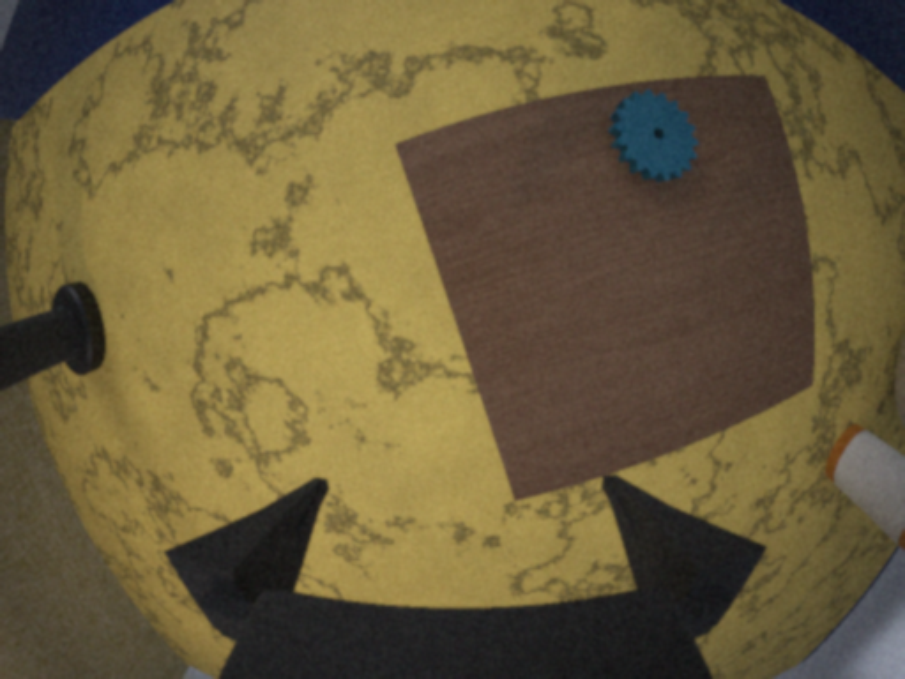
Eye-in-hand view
(1) Looking down the gripper's axis, how far ahead of the tips is the gear located at column 642, row 142? No need to be exact.
Solution: Roughly 81 mm.
(2) Tell me whether the point at column 667, row 45 is left or right of the end effector.
Solution: Right.
(3) I want to know the distance between the gripper fingertips and the point at column 683, row 455. No need to be exact.
Solution: Roughly 191 mm.
(4) How long is a straight line from the fingertips to the point at column 221, row 234? No need to be exact.
Solution: Roughly 213 mm.
